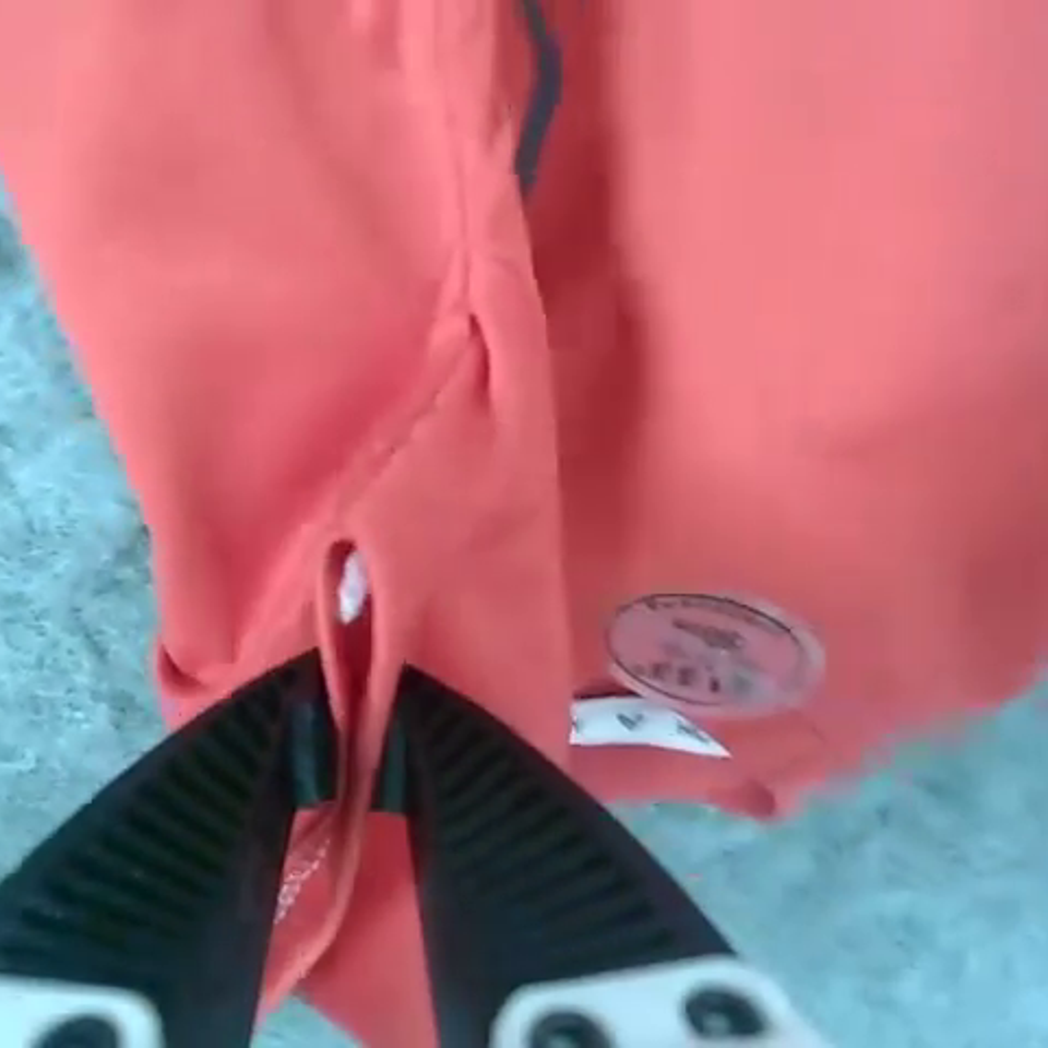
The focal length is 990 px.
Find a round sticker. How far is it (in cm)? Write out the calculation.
Pixel: (712, 647)
Endpoints: (610, 655), (824, 655)
Size in the image = 824 - 610 = 214 px
Real size ≈ 3.8 cm
Depth = focal length · real size / size in the image = 990 · 3.8 / 214 = 17.6 cm
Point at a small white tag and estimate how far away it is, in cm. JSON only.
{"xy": [636, 728], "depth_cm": 18.9}
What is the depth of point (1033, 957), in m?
0.244
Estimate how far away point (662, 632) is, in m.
0.180
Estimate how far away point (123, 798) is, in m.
0.100
